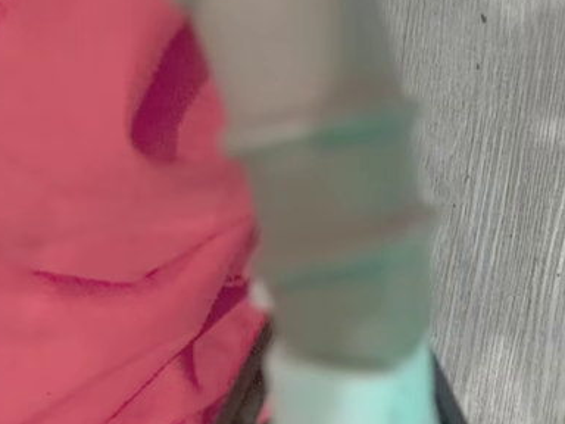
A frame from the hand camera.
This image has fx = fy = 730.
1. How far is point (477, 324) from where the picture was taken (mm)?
412 mm
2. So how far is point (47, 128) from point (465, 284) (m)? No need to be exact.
0.33 m
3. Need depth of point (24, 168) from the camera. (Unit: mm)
125 mm
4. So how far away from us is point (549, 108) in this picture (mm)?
391 mm
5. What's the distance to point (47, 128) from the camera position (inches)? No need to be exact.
5 in
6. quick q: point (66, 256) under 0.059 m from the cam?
nope
